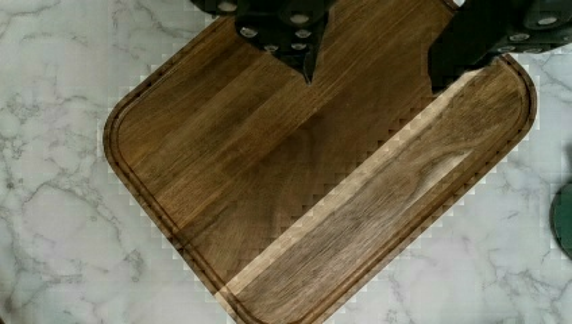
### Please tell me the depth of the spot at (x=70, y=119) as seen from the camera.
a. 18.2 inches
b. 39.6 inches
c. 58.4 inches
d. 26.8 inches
a. 18.2 inches

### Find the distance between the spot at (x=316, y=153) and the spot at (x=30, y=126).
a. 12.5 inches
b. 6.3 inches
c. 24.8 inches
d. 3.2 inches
a. 12.5 inches

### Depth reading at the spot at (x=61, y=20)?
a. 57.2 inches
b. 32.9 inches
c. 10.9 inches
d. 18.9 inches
d. 18.9 inches

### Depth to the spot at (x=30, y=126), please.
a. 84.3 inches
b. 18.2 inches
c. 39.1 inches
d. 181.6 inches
b. 18.2 inches

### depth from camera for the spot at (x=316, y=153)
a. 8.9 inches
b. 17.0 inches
b. 17.0 inches

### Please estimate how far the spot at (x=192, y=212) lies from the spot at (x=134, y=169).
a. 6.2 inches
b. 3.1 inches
b. 3.1 inches

